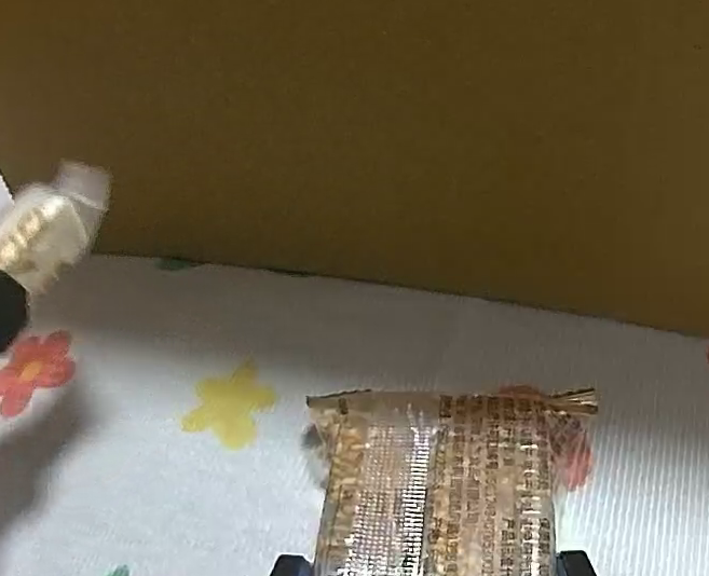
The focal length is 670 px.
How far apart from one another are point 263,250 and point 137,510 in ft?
0.29

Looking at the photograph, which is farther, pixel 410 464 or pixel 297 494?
pixel 297 494

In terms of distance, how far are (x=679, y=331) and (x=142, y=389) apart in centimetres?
14.7

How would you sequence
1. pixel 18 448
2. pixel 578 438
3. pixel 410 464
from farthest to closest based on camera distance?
pixel 18 448 > pixel 578 438 > pixel 410 464

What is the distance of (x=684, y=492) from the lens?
0.413 ft

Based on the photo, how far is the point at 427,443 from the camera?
0.12m

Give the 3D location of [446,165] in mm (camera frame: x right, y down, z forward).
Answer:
(21, -29, 155)

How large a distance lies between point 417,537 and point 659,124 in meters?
0.10

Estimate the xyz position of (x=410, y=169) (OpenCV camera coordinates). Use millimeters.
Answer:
(13, -29, 160)

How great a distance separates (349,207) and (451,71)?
0.05 meters

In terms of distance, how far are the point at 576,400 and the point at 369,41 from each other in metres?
0.09

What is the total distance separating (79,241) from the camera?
0.14m

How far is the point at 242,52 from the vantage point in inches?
6.03

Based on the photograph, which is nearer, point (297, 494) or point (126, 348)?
point (297, 494)

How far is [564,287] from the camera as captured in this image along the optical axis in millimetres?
167

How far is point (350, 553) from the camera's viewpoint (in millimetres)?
108

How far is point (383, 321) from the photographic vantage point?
0.18 m

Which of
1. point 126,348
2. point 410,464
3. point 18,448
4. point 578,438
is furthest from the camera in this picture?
point 126,348

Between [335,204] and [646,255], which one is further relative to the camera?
[335,204]

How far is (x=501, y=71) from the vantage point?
0.13m

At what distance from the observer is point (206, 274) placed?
21.4 centimetres

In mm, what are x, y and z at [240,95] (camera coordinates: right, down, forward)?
(-29, -49, 163)

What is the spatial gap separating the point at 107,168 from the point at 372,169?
92 millimetres
